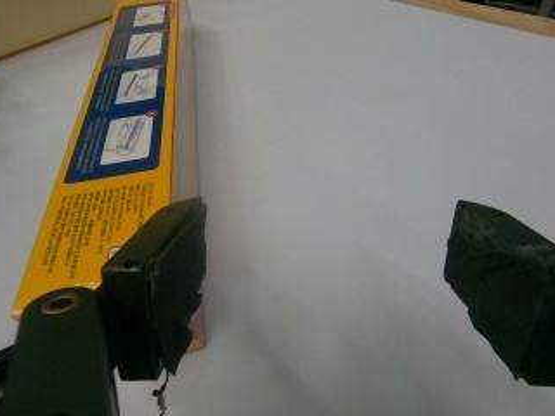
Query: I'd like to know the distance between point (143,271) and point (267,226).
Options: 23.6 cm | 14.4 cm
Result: 14.4 cm
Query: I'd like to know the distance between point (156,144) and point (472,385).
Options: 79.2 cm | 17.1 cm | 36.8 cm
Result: 17.1 cm
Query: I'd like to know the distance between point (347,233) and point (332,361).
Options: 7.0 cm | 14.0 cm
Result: 7.0 cm
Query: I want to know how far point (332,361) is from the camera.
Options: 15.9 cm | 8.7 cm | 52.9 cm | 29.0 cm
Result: 15.9 cm
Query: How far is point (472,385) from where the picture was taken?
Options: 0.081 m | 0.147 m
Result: 0.147 m
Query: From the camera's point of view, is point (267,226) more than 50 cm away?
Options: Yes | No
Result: No
